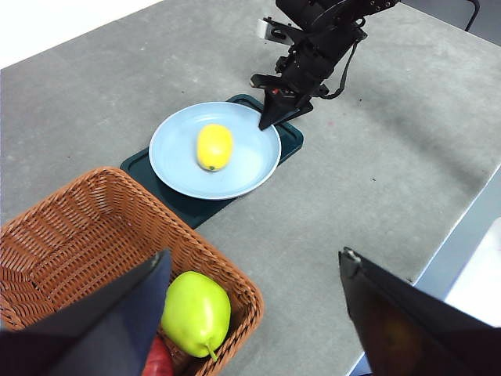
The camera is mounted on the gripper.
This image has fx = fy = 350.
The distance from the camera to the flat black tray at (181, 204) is 51.6 cm.
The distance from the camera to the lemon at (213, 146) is 52.1 cm.
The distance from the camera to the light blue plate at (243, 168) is 55.7 cm.
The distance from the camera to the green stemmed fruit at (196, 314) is 34.4 cm.
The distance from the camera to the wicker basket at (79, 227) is 47.5 cm.
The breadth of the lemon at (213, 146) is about 5.5 cm.
